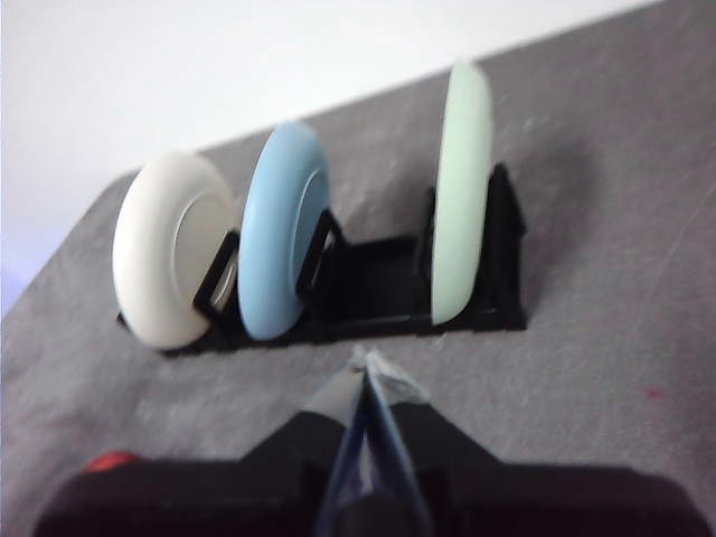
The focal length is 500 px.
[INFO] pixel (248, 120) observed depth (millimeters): 889
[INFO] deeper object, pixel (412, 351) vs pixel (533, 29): pixel (533, 29)
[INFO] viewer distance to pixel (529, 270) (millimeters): 434
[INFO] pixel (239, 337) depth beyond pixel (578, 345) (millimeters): 146
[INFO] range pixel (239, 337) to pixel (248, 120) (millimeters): 504
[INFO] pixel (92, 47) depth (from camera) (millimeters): 837
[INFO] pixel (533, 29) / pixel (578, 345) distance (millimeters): 492
